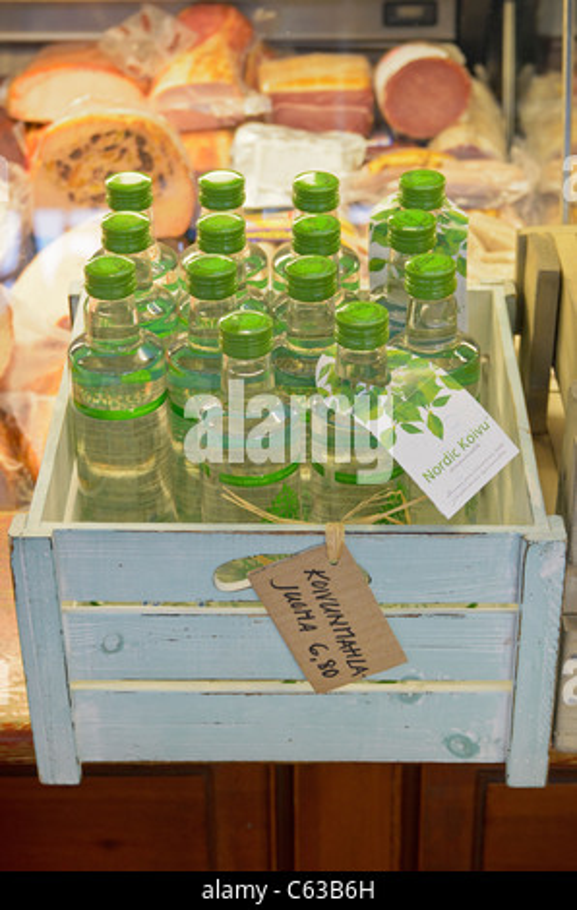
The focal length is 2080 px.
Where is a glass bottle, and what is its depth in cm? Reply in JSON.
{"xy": [119, 403], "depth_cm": 118.8}
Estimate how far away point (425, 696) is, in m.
1.181
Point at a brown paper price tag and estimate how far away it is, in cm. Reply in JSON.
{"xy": [328, 618], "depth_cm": 114.6}
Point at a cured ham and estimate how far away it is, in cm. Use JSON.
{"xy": [111, 153], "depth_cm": 173.2}
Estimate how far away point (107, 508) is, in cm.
121.8
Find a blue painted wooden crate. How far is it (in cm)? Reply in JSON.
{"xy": [231, 657], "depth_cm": 116.8}
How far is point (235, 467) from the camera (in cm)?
115.9
